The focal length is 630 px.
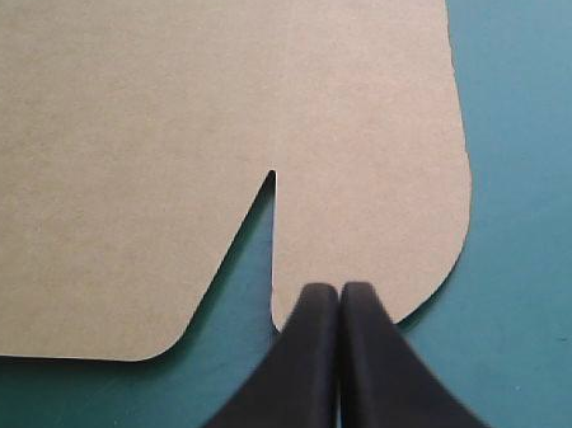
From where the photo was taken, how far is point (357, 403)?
0.273ft

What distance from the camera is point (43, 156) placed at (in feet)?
1.041

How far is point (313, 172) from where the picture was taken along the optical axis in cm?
31.3

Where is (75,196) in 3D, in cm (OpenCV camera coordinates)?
(-9.8, -0.9, 30.4)

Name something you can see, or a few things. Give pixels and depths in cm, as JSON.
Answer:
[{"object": "lid", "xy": [176, 76], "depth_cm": 35.2}]

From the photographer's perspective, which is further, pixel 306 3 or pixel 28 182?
pixel 306 3

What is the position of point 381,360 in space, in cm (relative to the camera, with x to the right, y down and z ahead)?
(1.4, 2.1, 9.0)

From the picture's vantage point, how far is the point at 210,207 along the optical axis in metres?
0.301

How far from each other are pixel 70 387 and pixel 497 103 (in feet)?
0.829

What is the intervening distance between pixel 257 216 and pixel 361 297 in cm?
19.0

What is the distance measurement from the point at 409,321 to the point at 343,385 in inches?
6.81

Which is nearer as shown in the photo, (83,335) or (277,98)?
(83,335)

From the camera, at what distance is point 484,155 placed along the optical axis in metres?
0.320

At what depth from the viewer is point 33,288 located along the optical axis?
27.7 centimetres

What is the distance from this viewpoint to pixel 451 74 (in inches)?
13.96

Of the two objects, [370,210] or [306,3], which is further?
[306,3]

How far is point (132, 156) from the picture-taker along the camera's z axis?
317 millimetres

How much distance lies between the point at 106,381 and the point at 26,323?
0.043 m
